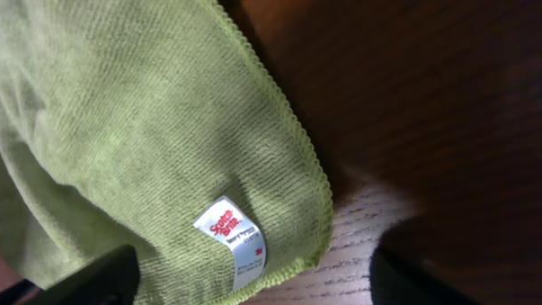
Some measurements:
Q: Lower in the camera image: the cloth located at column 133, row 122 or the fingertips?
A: The fingertips.
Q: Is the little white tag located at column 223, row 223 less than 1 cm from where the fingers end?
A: Nope.
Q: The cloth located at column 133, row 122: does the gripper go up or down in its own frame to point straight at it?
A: Up.
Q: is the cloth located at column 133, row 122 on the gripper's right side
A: Nope.
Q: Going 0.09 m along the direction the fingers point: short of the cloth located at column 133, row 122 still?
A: Nope.
